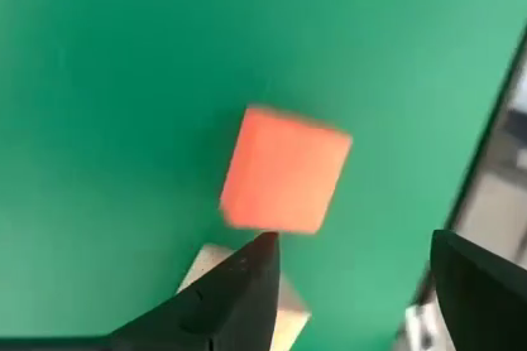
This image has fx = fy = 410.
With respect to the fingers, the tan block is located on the left.
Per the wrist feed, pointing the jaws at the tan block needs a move down.
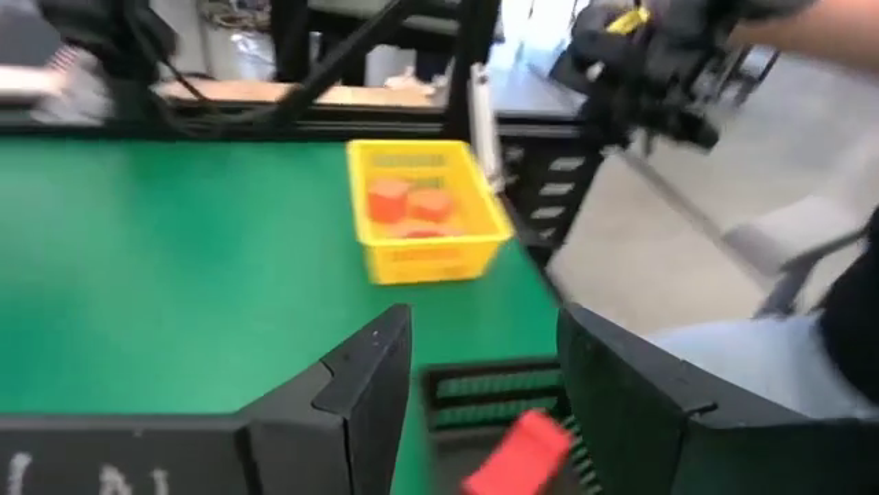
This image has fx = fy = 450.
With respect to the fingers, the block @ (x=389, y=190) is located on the left.
